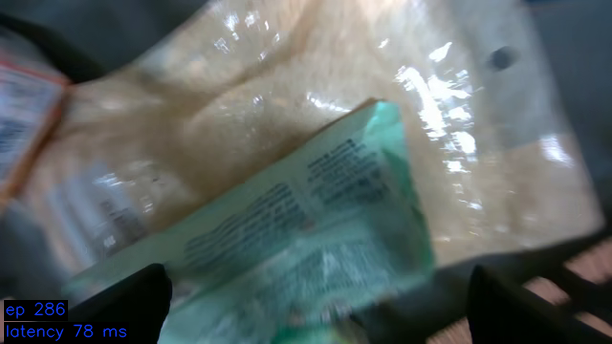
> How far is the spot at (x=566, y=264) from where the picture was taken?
0.152 m
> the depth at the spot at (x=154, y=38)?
0.133 m
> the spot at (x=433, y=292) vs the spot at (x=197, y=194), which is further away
the spot at (x=433, y=292)
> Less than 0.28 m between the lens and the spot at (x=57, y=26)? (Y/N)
Y
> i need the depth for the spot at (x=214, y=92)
0.124 m
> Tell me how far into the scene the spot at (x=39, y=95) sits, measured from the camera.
0.111 m
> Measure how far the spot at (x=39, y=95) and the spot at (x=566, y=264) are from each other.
0.239 m
